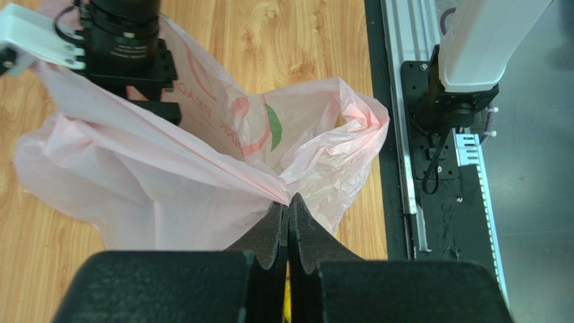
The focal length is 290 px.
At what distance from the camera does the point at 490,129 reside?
0.466 metres

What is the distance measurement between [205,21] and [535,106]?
1.871 ft

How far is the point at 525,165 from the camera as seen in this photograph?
457mm

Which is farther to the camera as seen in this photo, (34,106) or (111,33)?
(34,106)

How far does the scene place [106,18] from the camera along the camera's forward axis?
247 mm

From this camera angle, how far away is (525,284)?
41.3cm

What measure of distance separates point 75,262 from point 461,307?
485mm

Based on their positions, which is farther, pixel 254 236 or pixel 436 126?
pixel 436 126

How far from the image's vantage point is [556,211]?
0.442 metres

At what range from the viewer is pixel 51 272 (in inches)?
14.99

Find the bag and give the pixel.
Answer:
(168, 168)

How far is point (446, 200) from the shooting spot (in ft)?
1.421

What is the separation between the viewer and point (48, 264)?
15.07 inches

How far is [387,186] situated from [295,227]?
0.379 metres

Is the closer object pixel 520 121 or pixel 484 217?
pixel 484 217

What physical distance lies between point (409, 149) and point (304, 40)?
249 mm

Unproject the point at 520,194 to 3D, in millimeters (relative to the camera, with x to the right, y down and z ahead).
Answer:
(354, 47, 445)

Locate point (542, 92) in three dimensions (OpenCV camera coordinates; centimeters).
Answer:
(42.7, -12.2, 49.0)
